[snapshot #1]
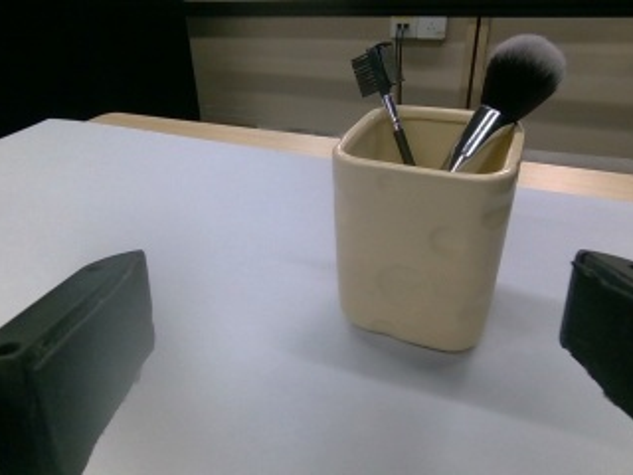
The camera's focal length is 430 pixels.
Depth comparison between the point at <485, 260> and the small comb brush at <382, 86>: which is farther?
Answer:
small comb brush at <382, 86>
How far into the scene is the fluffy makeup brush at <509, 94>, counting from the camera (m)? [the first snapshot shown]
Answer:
0.200
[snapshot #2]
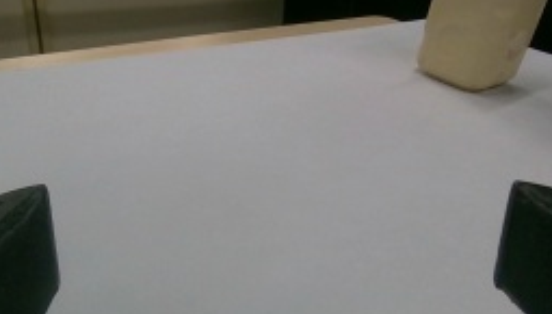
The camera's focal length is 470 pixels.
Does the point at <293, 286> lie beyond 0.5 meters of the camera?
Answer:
No
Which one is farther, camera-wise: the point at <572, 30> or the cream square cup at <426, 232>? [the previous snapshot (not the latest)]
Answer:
point at <572, 30>
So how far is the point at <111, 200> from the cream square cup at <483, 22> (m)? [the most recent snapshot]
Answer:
0.368
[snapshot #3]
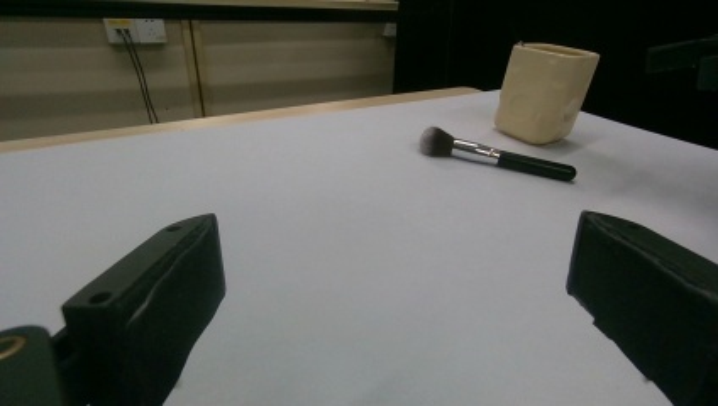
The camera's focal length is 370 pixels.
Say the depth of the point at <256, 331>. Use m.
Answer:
0.197
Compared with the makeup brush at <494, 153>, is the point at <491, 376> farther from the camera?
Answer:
No
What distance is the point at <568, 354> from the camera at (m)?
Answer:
0.200
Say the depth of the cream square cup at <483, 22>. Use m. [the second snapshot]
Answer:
0.448
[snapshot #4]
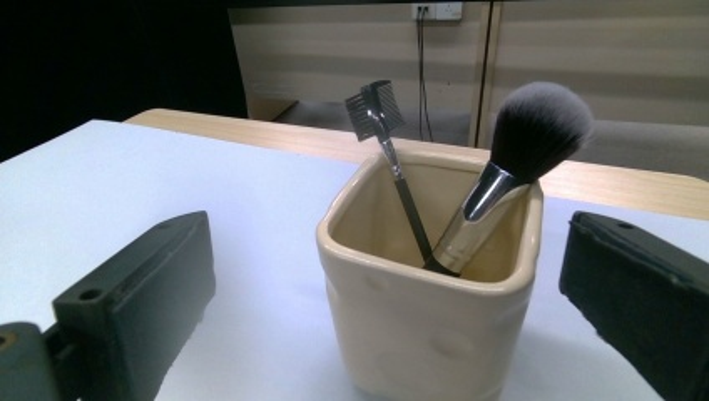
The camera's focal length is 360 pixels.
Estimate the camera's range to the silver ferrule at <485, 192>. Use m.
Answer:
0.154
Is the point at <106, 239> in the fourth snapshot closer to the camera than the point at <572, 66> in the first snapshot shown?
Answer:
Yes
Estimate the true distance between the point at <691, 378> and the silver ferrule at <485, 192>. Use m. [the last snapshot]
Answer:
0.099
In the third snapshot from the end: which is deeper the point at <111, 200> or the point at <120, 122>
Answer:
point at <120, 122>
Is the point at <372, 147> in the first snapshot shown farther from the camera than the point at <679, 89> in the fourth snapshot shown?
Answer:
No
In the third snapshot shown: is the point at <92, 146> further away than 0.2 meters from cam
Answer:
Yes
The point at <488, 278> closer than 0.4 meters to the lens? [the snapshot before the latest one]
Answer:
Yes
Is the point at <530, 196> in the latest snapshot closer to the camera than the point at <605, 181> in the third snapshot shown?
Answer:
Yes
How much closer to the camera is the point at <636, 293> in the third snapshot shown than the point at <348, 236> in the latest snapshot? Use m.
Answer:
0.093
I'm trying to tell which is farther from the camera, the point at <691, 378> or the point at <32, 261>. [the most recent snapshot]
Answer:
point at <32, 261>
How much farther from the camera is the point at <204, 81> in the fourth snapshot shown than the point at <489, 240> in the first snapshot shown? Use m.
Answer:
1.125
